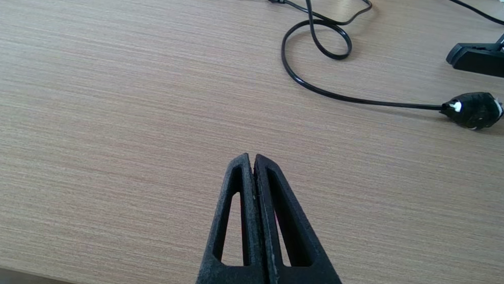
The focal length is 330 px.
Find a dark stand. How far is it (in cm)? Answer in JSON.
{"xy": [482, 60], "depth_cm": 34.7}
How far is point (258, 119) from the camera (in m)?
0.281
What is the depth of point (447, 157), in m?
0.275
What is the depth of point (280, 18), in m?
0.384
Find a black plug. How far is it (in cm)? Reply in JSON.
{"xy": [472, 110], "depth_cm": 28.7}
